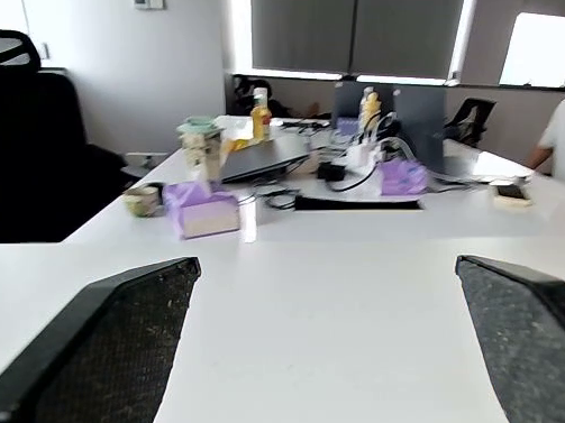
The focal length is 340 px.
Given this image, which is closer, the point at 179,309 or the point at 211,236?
the point at 179,309

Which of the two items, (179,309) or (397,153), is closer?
(179,309)

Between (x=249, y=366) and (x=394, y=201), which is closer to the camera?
(x=249, y=366)

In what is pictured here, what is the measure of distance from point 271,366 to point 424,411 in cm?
14.3

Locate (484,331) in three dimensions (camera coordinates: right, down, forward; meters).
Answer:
(0.048, 0.028, 0.074)

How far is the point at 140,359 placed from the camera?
7.0 centimetres

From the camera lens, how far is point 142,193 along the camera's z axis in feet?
2.203

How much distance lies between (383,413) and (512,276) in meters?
0.257

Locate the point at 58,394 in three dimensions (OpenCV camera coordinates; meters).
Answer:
(-0.033, 0.027, 0.051)

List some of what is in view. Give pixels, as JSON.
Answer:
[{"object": "bright window", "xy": [538, 52]}]

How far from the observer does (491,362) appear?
0.070 meters

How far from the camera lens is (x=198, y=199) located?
1.939 feet

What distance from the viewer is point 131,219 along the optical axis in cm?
66.4

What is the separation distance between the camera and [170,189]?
65.4 cm

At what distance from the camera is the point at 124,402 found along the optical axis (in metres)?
0.064

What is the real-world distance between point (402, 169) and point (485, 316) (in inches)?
29.81

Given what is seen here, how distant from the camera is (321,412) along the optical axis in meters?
0.270

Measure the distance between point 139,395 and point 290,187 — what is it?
0.804m
